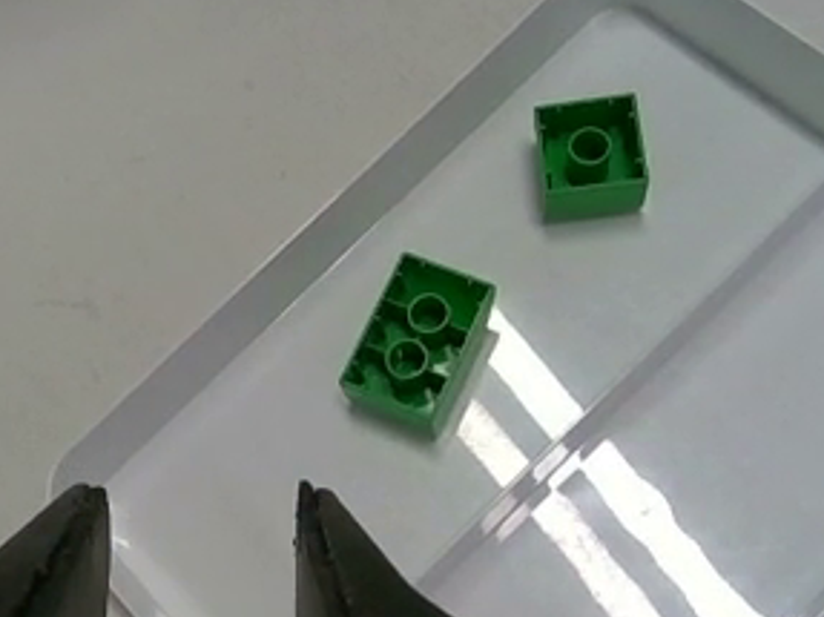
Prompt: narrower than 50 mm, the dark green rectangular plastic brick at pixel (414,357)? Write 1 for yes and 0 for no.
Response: 1

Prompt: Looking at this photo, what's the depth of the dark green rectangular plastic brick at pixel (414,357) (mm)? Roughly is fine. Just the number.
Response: 355

